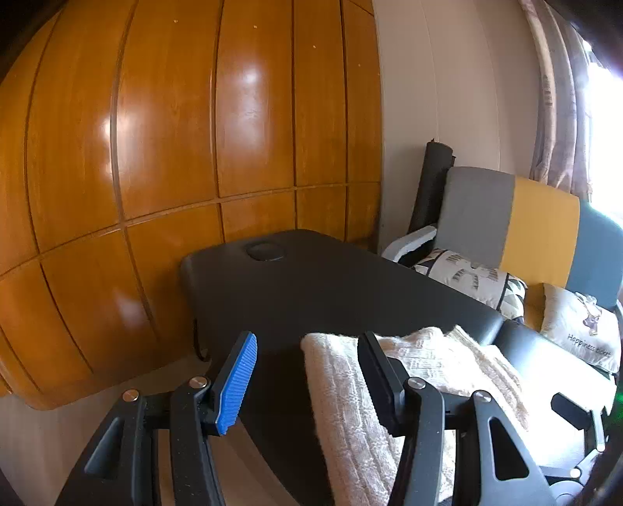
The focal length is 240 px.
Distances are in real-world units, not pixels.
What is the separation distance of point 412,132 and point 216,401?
1707mm

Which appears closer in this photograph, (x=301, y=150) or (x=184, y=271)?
(x=184, y=271)

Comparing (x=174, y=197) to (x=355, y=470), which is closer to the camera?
(x=355, y=470)

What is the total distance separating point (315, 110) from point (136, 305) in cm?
125.8

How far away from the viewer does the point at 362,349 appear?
0.110 m

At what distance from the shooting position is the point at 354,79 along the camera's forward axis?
44.81 inches

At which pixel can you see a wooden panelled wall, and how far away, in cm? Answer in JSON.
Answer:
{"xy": [156, 156], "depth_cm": 67.5}

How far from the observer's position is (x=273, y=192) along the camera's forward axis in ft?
3.512

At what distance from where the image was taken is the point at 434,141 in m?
1.106

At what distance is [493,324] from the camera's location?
1.330ft

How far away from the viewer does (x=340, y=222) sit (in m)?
1.439

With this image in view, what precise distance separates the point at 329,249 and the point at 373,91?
129.5 cm

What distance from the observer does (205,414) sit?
6.4 cm

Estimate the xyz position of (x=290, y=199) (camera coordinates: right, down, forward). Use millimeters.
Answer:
(-80, -350, 1151)

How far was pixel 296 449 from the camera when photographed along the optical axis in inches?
9.14

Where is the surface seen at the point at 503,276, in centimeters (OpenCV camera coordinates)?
(79.7, 2.3, 73.1)

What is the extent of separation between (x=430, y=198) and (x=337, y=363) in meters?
1.178

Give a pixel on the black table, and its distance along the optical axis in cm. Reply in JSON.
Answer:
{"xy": [312, 284], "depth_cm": 60.6}

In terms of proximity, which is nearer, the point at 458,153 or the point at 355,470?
the point at 355,470
